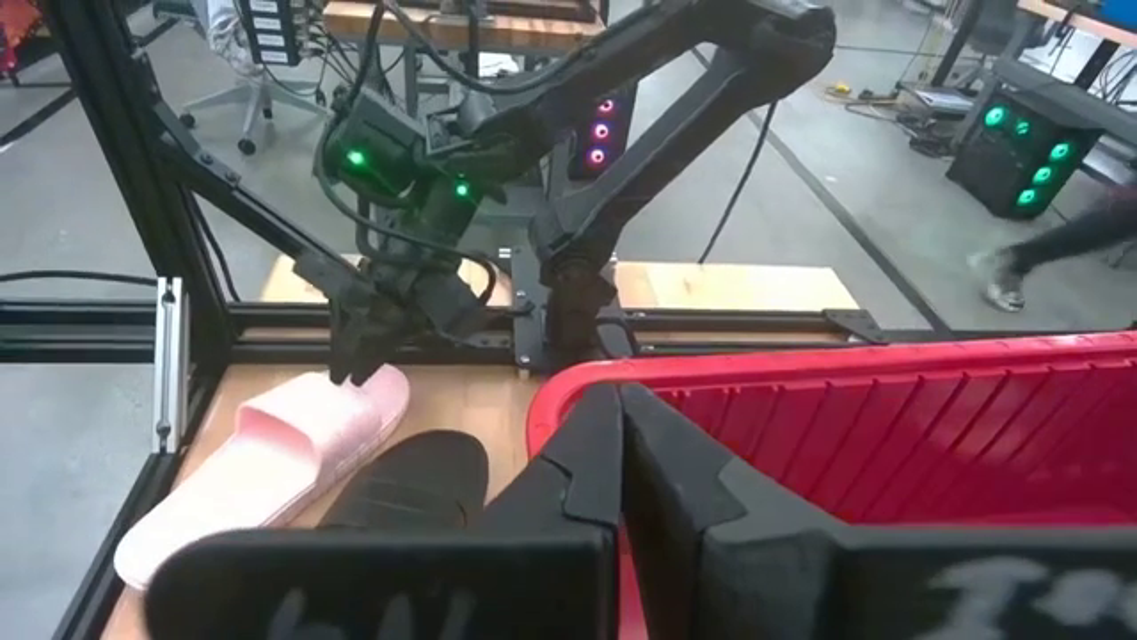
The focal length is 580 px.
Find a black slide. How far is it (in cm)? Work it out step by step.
Location: (416, 489)
Endpoints: (352, 480), (487, 480)
Size in the image = 487 - 352 = 135 px
True size ≈ 10.7 cm
Depth = focal length × true size / size in the image = 580 × 10.7 / 135 = 46.0 cm
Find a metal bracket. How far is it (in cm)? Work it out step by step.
Location: (171, 313)
Endpoints: (168, 452), (173, 278)
Size in the image = √((173 - 168)² + (452 - 278)²) = 174 px
True size ≈ 15.0 cm
Depth = focal length × true size / size in the image = 580 × 15.0 / 174 = 50.0 cm
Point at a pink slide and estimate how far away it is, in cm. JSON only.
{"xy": [313, 429], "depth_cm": 47.0}
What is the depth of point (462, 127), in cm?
45.8
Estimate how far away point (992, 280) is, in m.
2.391
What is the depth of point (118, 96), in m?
0.399
